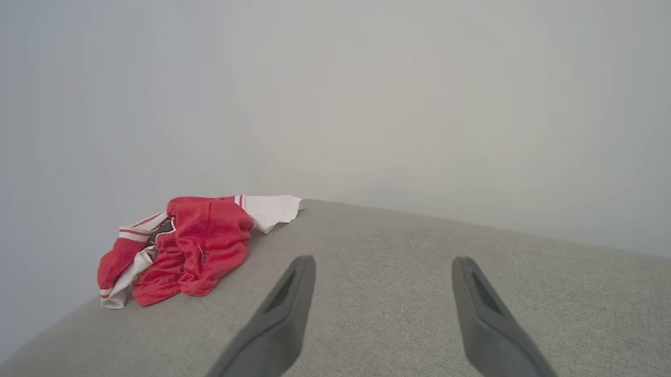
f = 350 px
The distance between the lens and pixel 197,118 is 102.8cm.
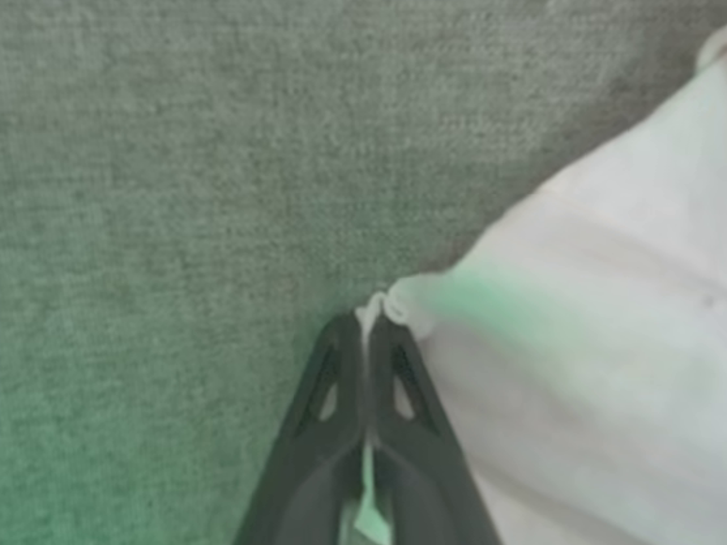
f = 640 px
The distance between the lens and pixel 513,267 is 9.3cm.
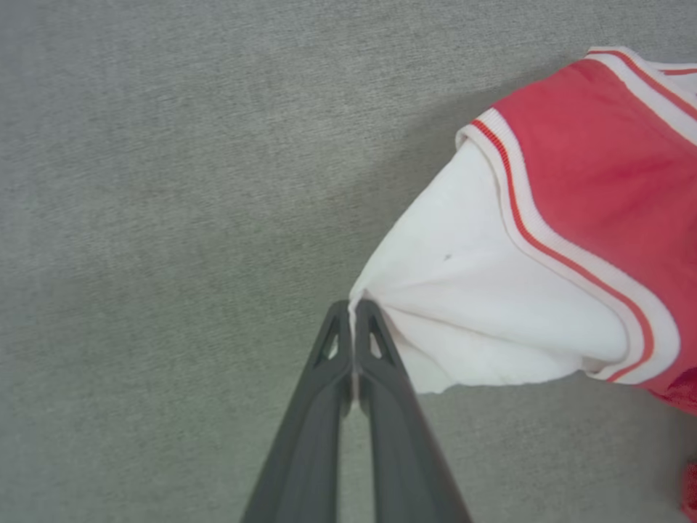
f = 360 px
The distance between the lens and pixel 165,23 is 18.3cm.
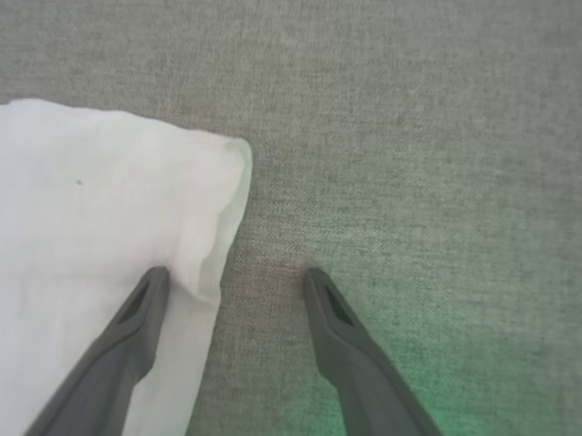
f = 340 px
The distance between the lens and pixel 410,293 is 10.4cm.
